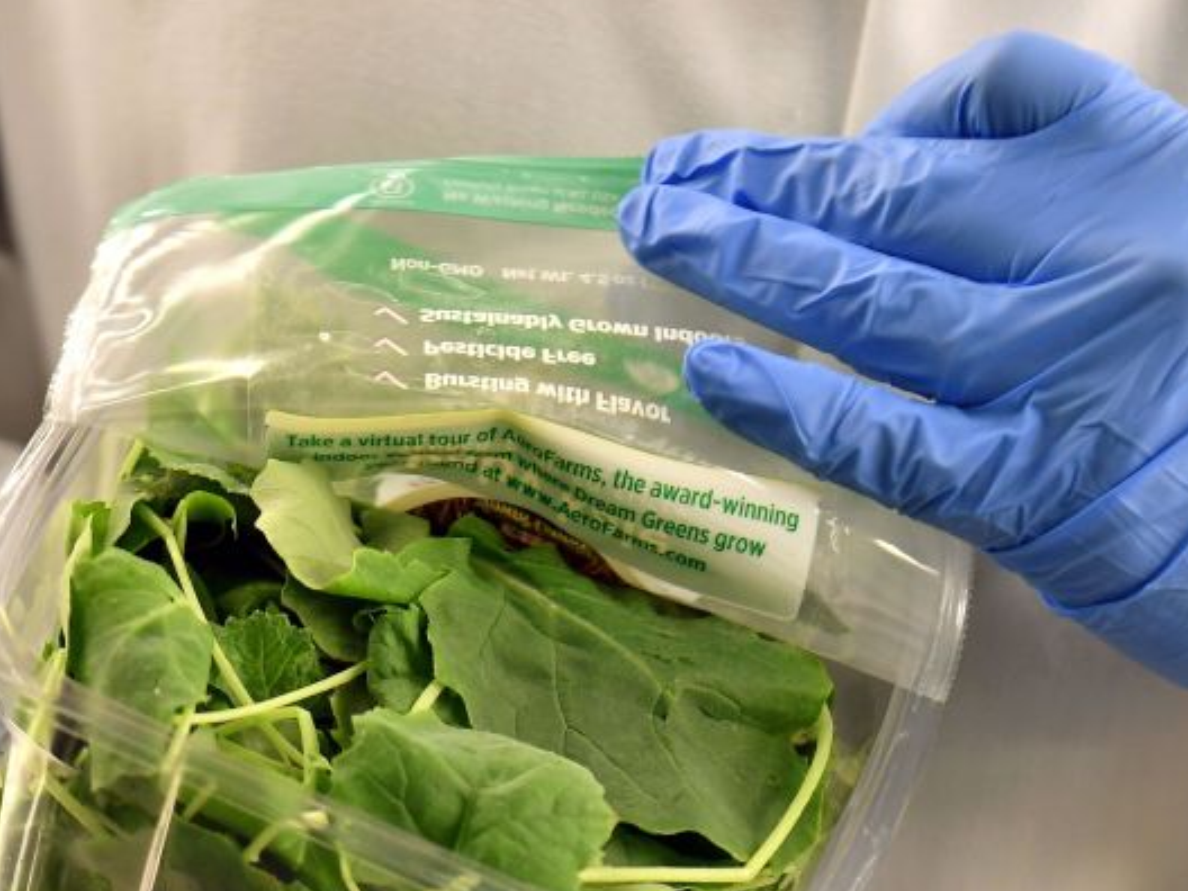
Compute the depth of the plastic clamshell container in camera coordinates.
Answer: 37.8 cm
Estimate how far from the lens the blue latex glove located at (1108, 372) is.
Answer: 42.1 cm
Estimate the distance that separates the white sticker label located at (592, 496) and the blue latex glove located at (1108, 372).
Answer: 10.5 cm
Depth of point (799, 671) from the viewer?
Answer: 40.9 cm
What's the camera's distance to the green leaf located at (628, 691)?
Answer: 40.8 cm
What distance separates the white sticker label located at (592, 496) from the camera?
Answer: 41.0 cm
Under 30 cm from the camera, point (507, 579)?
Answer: nope
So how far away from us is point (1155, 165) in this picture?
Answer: 42.4 cm
